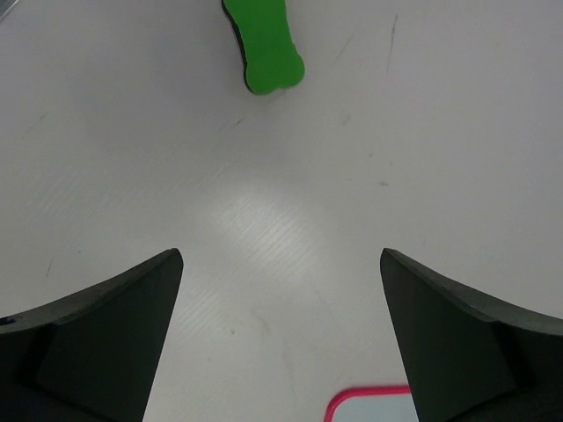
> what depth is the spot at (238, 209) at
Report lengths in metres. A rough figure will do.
Approx. 0.28m
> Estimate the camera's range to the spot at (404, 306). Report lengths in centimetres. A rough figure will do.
Approx. 12cm
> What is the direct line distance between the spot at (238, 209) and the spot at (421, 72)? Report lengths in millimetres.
Approx. 188mm
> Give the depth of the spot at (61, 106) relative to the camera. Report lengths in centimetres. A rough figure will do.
Approx. 23cm
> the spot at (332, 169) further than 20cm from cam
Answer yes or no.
Yes
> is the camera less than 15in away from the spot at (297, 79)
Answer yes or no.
Yes
